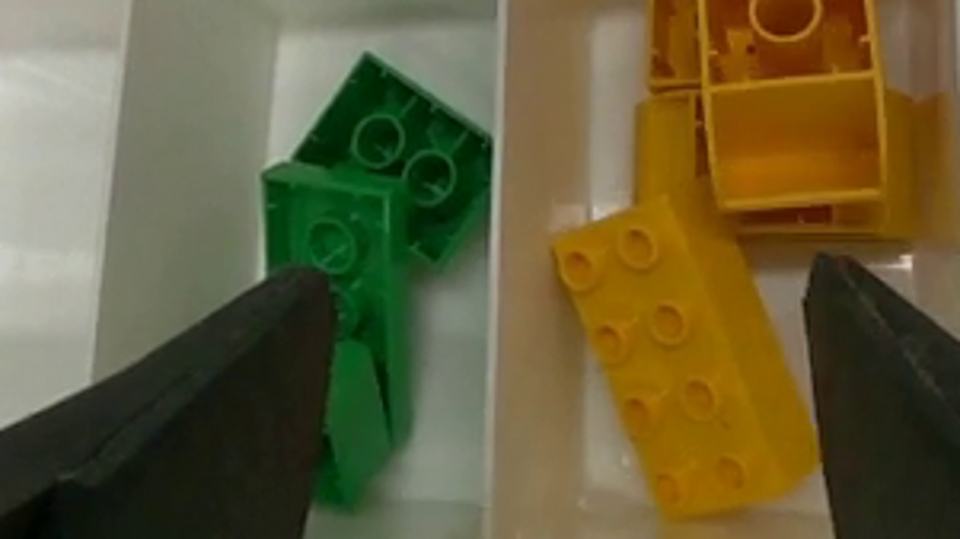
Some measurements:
Suppose the yellow brick @ 680,333 and the green lego @ 384,125 switched positions. On which side of the yellow brick @ 680,333 would the green lego @ 384,125 then be, left or right?
=> right
A horizontal scan of the image sees the green lego @ 384,125 before the yellow brick @ 680,333. At which edge, right or left, does the scan finish?
=> right
